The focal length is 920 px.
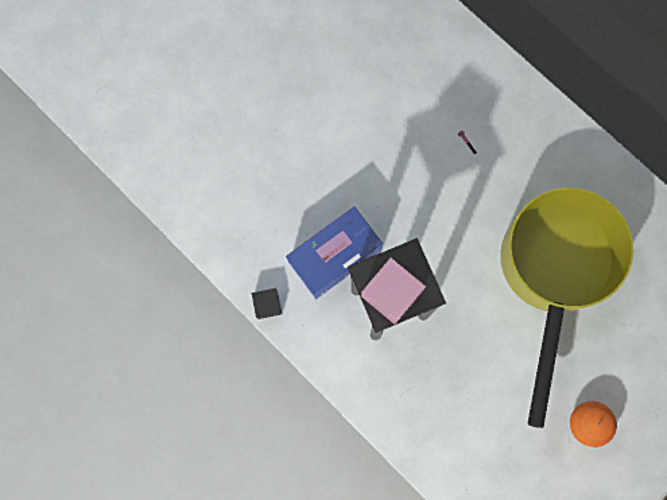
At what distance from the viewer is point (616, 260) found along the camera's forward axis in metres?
1.355

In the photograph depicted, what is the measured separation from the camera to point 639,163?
1.407 m

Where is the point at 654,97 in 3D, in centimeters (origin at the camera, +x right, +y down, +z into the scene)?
(50.4, -24.0, 146.9)

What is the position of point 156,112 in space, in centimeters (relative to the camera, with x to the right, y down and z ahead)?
(-27.7, -21.5, 143.6)

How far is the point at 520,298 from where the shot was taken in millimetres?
1377

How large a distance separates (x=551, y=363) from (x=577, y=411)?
10.4cm

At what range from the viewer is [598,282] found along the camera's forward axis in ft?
4.514

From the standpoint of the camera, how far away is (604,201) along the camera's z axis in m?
1.306

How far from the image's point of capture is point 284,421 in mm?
2133

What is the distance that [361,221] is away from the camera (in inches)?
52.20

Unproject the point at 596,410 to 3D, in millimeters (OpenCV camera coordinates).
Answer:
(364, 222, 1298)

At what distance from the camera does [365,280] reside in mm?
1168

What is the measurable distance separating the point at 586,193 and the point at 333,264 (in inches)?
14.54

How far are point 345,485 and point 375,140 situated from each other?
3.227 feet

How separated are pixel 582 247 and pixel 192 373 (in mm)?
1081

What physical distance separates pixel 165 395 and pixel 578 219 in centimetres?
113.8

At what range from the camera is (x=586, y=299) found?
137.2 centimetres
